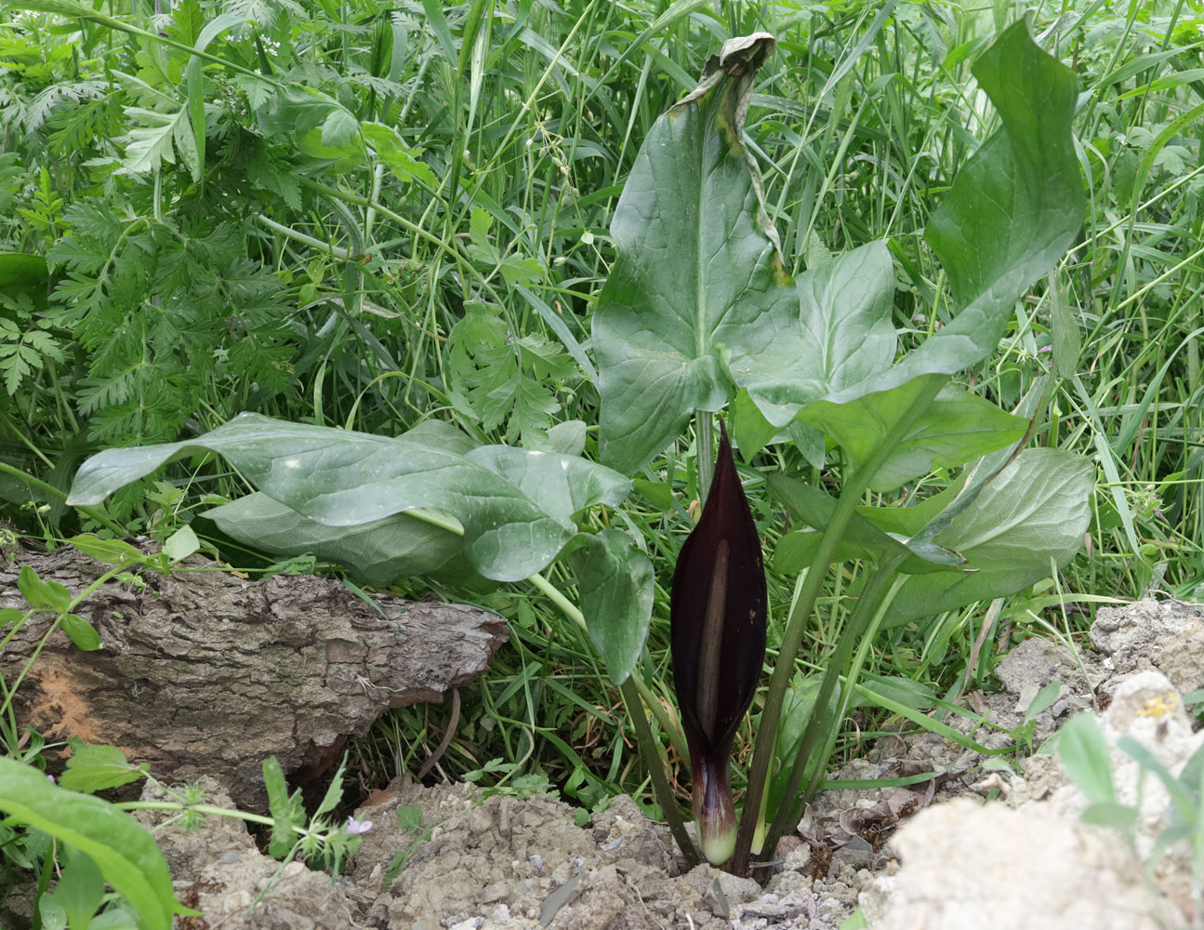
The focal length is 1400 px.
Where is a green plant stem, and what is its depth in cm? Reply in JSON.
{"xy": [803, 615], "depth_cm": 68.9}
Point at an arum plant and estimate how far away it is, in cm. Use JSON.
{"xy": [784, 398], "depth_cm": 63.9}
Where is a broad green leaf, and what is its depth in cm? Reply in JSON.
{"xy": [391, 485], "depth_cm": 59.8}
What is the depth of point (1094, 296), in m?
0.974
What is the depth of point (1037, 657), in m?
0.780
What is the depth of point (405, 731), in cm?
78.1
